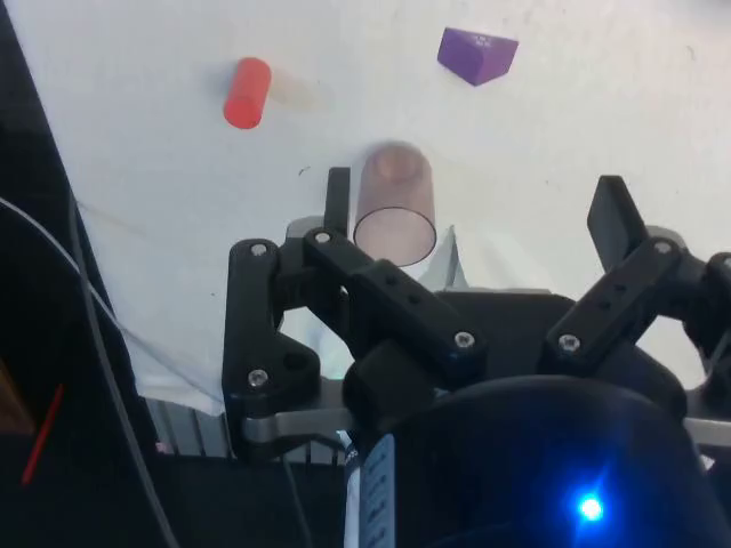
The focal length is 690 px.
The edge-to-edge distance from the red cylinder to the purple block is 13.2 cm.
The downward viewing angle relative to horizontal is 43°.
